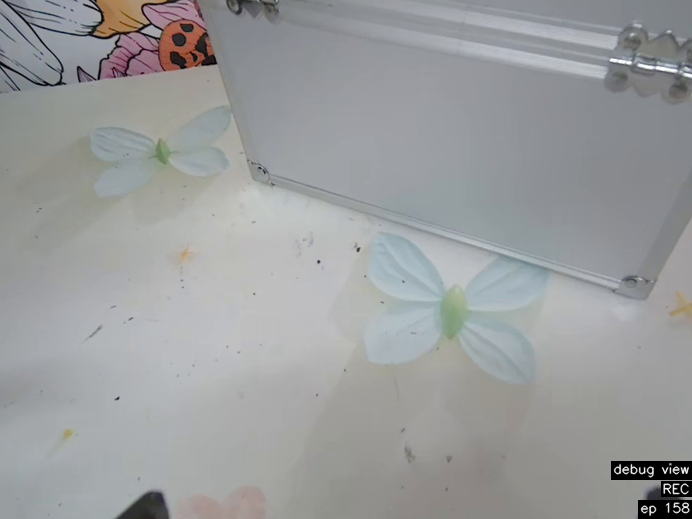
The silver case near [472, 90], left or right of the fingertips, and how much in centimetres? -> Approximately 2.9cm to the right.
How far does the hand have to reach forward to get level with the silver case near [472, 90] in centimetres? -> 16.0cm or so.
